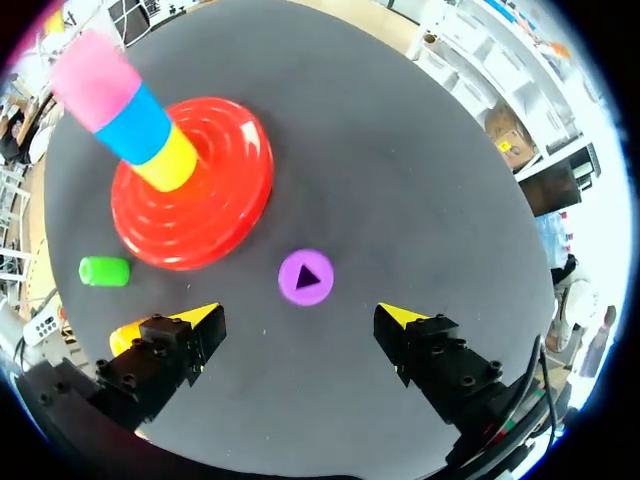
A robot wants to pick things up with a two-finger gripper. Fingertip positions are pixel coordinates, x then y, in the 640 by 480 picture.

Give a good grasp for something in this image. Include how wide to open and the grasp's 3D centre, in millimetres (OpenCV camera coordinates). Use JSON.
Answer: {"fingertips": [[267, 274], [339, 276]], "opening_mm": 50, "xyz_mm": [-3, 29, 144]}

